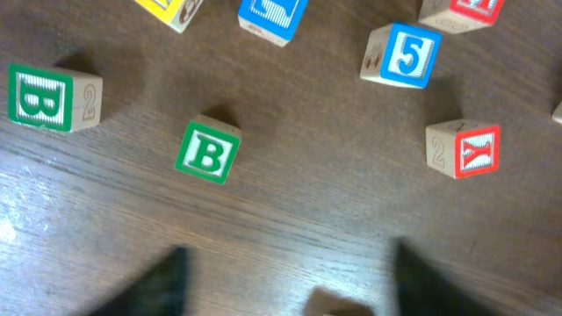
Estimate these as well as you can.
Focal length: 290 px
When the wrist drifts right in the image from above the pale block at column 461, row 140, is it going away from or toward the green block at column 212, row 139? Answer in JSON. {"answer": "away from"}
To widen the gap between the pale block at column 461, row 140 and the blue block at column 276, row 14 by nudging only the blue block at column 276, row 14, which side of the blue block at column 276, row 14 do you touch, left or right, in the camera's view? Answer in JSON. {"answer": "right"}
In a NumPy image array indexed as img[row, col] with row 0 at the top, is the row index of the green block at column 212, row 139 smaller than that of the blue block at column 276, row 14? Answer in JSON. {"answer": "no"}
